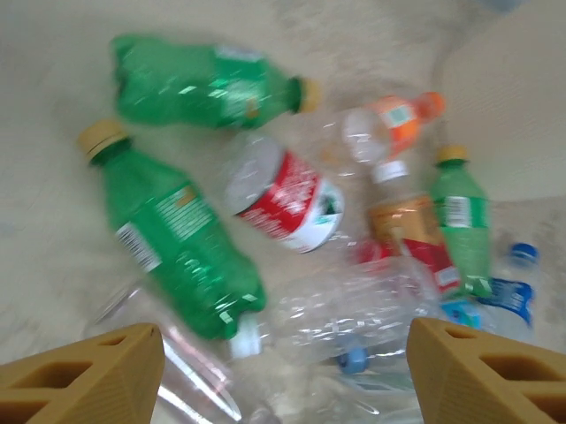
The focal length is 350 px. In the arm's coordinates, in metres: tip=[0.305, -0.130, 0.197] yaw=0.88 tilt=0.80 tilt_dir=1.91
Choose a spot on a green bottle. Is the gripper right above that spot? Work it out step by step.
Green bottle: pixel (172, 231)
Where the gripper would land: (175, 305)
Offset right in the image: about -0.009 m
Offset up in the image: about 0.044 m
Image right, in the arm's axes = (cos(yaw), sin(yaw)) = (cos(0.88), sin(0.88)) = (0.637, 0.771)
Image up, in the arm's axes = (-sin(yaw), cos(yaw)) = (-0.771, 0.637)
Move = offset right * image right + offset up * image up = -0.009 * (0.637, 0.771) + 0.044 * (-0.771, 0.637) = (-0.040, 0.021) m
Target = tip + move = (0.305, -0.130) + (-0.040, 0.021) = (0.265, -0.109) m
Length of the move = sqrt((-0.040)^2 + 0.021^2) = 0.045 m
Lined up (within 0.02 m)? 0.045 >= 0.02, so no
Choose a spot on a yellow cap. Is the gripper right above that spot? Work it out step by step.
Yellow cap: pixel (107, 132)
Where the gripper would land: (175, 305)
Offset right in the image: about -0.050 m
Offset up in the image: about 0.106 m
Image right, in the arm's axes = (cos(yaw), sin(yaw)) = (cos(0.88), sin(0.88)) = (0.637, 0.771)
Image up, in the arm's axes = (-sin(yaw), cos(yaw)) = (-0.771, 0.637)
Move = offset right * image right + offset up * image up = -0.050 * (0.637, 0.771) + 0.106 * (-0.771, 0.637) = (-0.114, 0.029) m
Target = tip + move = (0.305, -0.130) + (-0.114, 0.029) = (0.191, -0.101) m
Length of the move = sqrt((-0.114)^2 + 0.029^2) = 0.118 m
Lined up (within 0.02 m)? 0.118 >= 0.02, so no
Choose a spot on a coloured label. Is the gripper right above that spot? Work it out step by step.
Coloured label: pixel (299, 211)
Where the gripper would land: (175, 305)
Offset right in the image: about 0.074 m
Offset up in the image: about 0.064 m
Image right, in the arm's axes = (cos(yaw), sin(yaw)) = (cos(0.88), sin(0.88)) = (0.637, 0.771)
Image up, in the arm's axes = (-sin(yaw), cos(yaw)) = (-0.771, 0.637)
Move = offset right * image right + offset up * image up = 0.074 * (0.637, 0.771) + 0.064 * (-0.771, 0.637) = (-0.002, 0.098) m
Target = tip + move = (0.305, -0.130) + (-0.002, 0.098) = (0.303, -0.032) m
Length of the move = sqrt((-0.002)^2 + 0.098^2) = 0.098 m
Lined up (within 0.02 m)? 0.098 >= 0.02, so no
